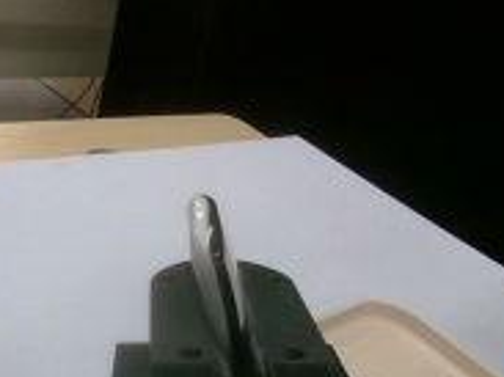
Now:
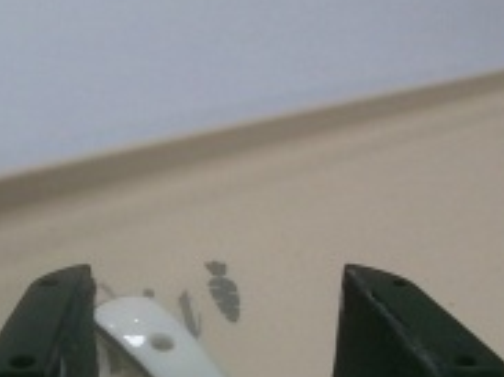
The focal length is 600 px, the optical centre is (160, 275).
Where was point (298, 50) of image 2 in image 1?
hidden
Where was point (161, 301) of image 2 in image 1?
out of view
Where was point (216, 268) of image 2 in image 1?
out of view
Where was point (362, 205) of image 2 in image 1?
out of view
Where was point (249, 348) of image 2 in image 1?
out of view
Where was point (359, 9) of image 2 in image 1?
[252, 257]
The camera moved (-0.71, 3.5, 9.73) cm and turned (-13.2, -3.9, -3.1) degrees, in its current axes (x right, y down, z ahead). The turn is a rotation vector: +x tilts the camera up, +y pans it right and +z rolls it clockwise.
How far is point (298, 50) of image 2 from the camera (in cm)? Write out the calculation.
Same point in image 1: hidden, so can't triangulate
Depth by eye ~ 26.5 cm
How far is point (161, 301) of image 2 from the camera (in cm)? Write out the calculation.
Same point in image 1: out of view, so can't triangulate
Depth by eye ~ 15.2 cm
